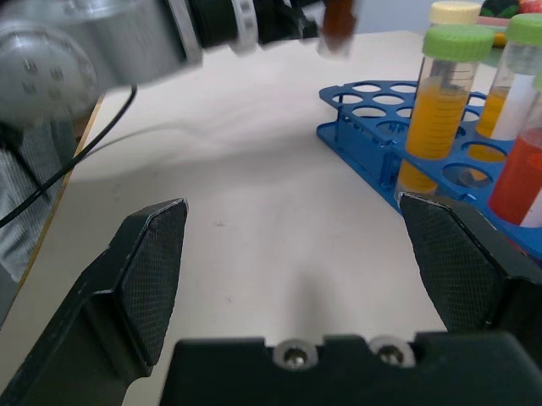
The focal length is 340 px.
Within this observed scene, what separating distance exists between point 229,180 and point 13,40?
0.523 ft

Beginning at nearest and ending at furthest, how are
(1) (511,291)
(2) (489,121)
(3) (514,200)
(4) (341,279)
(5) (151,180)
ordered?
1. (1) (511,291)
2. (3) (514,200)
3. (4) (341,279)
4. (2) (489,121)
5. (5) (151,180)

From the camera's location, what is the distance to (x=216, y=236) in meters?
0.224

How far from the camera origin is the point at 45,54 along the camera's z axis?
0.162 m

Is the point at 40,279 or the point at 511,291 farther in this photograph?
the point at 40,279

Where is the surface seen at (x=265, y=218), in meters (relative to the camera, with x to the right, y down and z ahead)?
(-0.002, 0.011, 0.236)

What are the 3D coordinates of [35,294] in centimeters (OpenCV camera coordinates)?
(-13.5, 5.4, 19.2)

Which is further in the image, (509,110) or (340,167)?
(340,167)

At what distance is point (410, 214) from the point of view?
0.315 ft

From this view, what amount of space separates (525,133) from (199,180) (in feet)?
0.704

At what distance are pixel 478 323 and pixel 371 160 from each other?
201mm

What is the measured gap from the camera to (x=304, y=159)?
0.299 meters

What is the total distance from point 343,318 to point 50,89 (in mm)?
193

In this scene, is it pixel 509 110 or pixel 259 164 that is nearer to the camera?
pixel 509 110

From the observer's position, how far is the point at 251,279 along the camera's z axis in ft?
0.635

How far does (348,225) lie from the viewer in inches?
9.00

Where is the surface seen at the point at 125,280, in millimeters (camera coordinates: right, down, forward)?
(-27, 15, 62)

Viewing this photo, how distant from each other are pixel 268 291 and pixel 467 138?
176 millimetres

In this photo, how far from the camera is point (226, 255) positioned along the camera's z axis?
8.26 inches

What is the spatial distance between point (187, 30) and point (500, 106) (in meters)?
0.207

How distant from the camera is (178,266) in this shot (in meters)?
0.092

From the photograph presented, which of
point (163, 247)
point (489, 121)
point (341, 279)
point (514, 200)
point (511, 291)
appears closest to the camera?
point (511, 291)

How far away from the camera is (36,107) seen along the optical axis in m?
0.180
